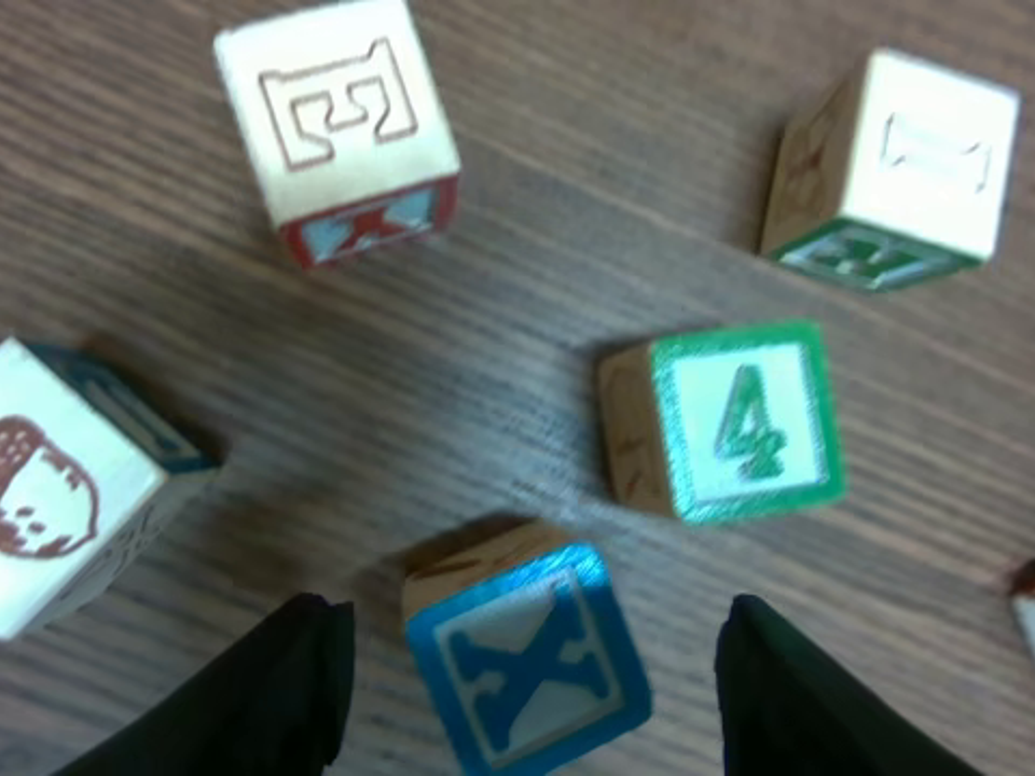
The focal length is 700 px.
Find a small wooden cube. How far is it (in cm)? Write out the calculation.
Pixel: (525, 656)
Edge pixels: (432, 693), (620, 612)
Span in the image = √((620 - 432)² + (693 - 612)²) = 205 px
True span ≈ 3.0 cm
Distance = focal length × true span / span in the image = 700 × 3.0 / 205 = 10.2 cm
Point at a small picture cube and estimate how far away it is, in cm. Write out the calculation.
Pixel: (324, 65)
Edge pixels: (251, 157), (435, 96)
Span in the image = √((435 - 251)² + (157 - 96)²) = 194 px
True span ≈ 2.9 cm
Distance = focal length × true span / span in the image = 700 × 2.9 / 194 = 10.5 cm
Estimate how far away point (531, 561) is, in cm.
10.5
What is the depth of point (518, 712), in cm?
10.2
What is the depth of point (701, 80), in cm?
14.8
